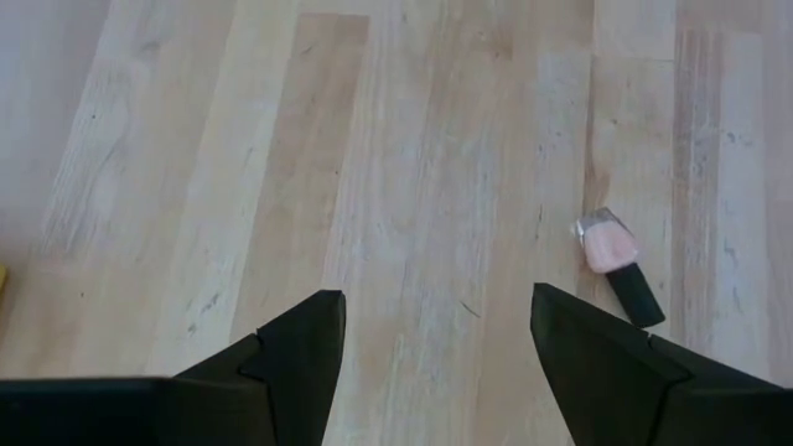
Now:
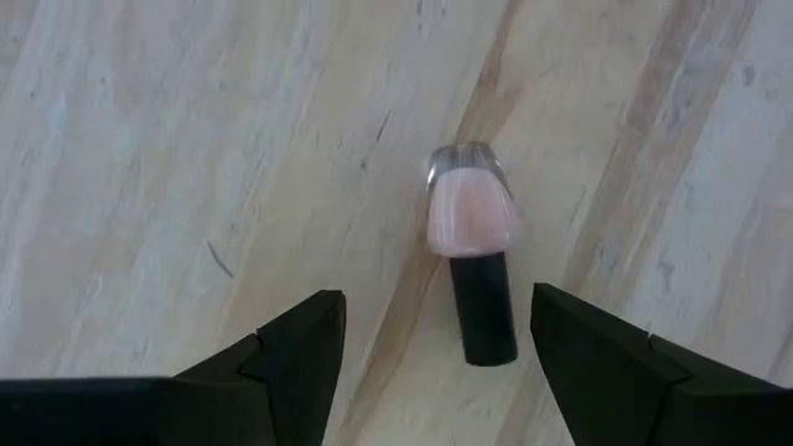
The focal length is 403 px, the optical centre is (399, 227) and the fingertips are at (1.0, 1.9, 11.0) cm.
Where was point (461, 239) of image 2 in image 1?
[610, 261]
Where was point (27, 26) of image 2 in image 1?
[333, 205]
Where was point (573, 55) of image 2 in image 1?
[631, 151]
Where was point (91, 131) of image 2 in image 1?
[378, 254]
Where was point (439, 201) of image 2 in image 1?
[589, 244]
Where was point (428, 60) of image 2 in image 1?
[553, 171]
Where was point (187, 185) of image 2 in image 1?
[440, 270]
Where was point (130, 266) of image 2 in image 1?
[417, 326]
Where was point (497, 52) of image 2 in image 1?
[589, 159]
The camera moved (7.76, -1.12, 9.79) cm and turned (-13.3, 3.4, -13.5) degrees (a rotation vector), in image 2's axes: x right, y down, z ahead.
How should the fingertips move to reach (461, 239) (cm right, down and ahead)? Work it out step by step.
In image 1: (610, 261)
Lens distortion: small
With the camera's turn undone = (610, 261) rotated by (13.3, -3.4, 13.5) degrees = (577, 212)
Parallax in x = 577 - 461 = 116 px
Pixels from centre = 577 - 399 = 178 px
Depth = (focal length * move right - pixels from centre * move ahead) / parallax = (403 * 7.76 - 178 * 9.79) / 116 = (3127.28 - 1742.62) / 116 = 1384.66 / 116 = 11.9 cm
Right of the camera = (x - centre x) * depth / focal length = (461 - 399) * 11.9 / 403 = 1.8 cm
Down from the camera = (y - centre y) * depth / focal length = (239 - 227) * 11.9 / 403 = 0.4 cm
From the fingertips = (right, down, depth) - fingertips = (1.8, 0.4, 11.9) - (1.0, 1.9, 11.0) = (0.8, -1.5, 0.9) cm
Is that point where the fingertips would close? no
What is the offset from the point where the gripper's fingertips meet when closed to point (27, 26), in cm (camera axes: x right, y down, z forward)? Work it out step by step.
In image 1: (333, 205)
Lens distortion: small
With the camera's turn undone = (333, 205) rotated by (13.3, -3.4, 13.5) degrees = (324, 89)
Parallax in x = 324 - 27 = 297 px
Pixels from centre = 324 - 399 = -75 px
Depth = (focal length * move right - pixels from centre * move ahead) / parallax = (403 * 7.76 - (-75) * 9.79) / 297 = (3127.28 - (-734.25)) / 297 = 3861.53 / 297 = 13.0 cm
Right of the camera = (x - centre x) * depth / focal length = (27 - 399) * 13.0 / 403 = -12.0 cm
Down from the camera = (y - centre y) * depth / focal length = (26 - 227) * 13.0 / 403 = -6.5 cm
From the fingertips = (right, down, depth) - fingertips = (-12.0, -6.5, 13.0) - (1.0, 1.9, 11.0) = (-13.0, -8.4, 2.0) cm
Is that point where the fingertips would close? no
